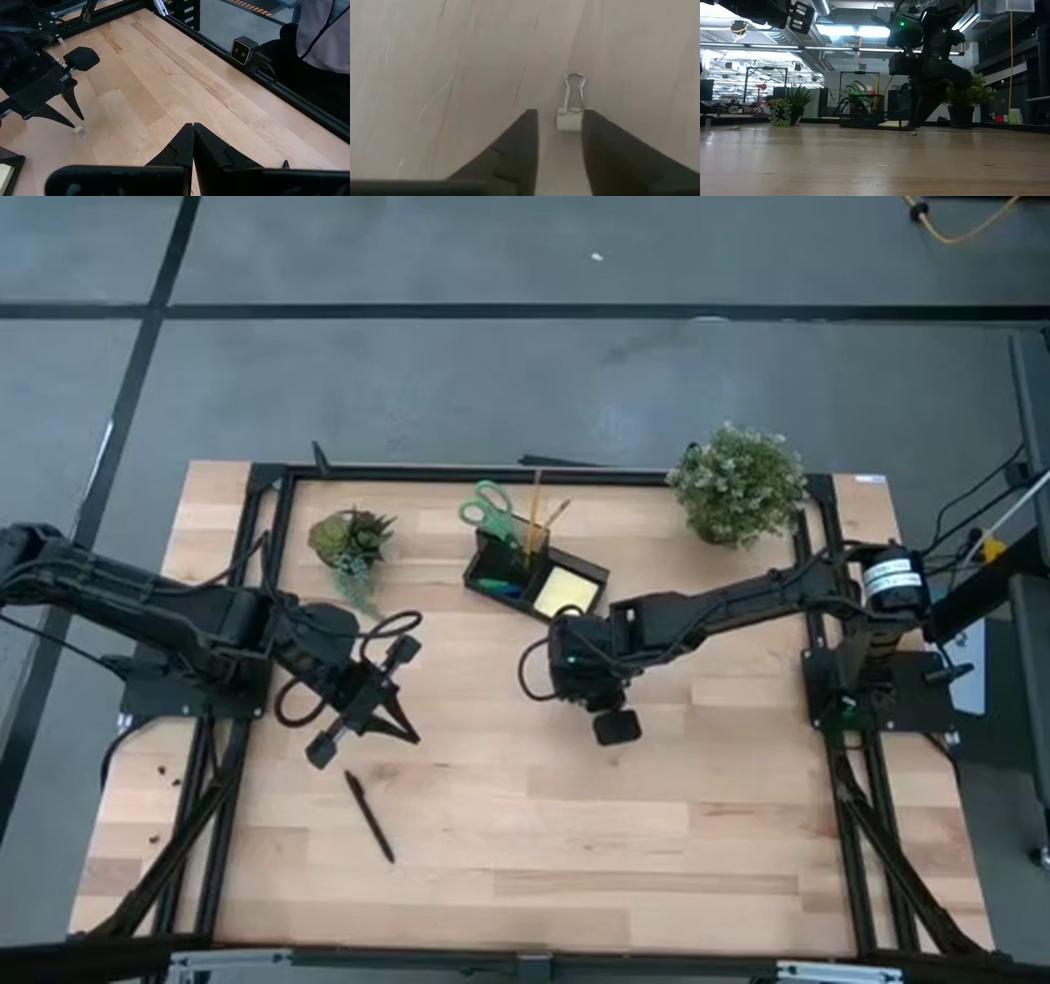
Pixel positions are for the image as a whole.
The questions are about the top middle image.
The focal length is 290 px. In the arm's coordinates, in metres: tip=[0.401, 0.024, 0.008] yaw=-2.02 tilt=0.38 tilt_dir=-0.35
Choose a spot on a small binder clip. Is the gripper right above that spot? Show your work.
Small binder clip: at (569, 108)
Spot straight below the gripper: (558, 125)
Offset right in the picture ≈ 0.005 m
Offset up in the picture ≈ 0.007 m
Picture right, in the arm's axes = (cos(yaw), sin(yaw)) = (cos(-2.02), sin(-2.02)) = (-0.434, -0.901)
Picture up, in the arm's axes = (-sin(yaw), cos(yaw)) = (0.901, -0.434)
Move = offset right × picture right + offset up × picture up = 0.005 × (-0.434, -0.901) + 0.007 × (0.901, -0.434) = (0.004, -0.008) m
Goal = tip + move = (0.401, 0.024) + (0.004, -0.008) = (0.405, 0.016) m
Length of the move = √(0.004² + (-0.008)²) = 0.009 m
Lined up (within 0.02 m)? 0.009 < 0.02, so yes
